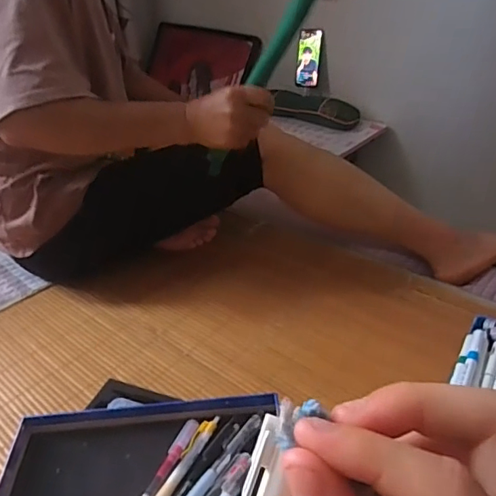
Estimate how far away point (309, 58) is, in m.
1.488
